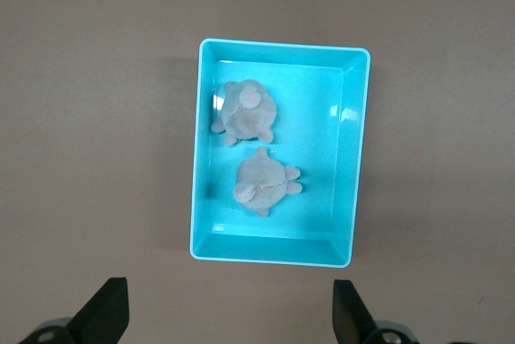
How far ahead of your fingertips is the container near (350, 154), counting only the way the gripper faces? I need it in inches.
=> about 15.0 in
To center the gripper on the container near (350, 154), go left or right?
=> right
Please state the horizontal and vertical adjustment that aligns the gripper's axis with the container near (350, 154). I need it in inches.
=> right: 6.4 in, up: 2.0 in
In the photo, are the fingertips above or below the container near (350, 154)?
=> below
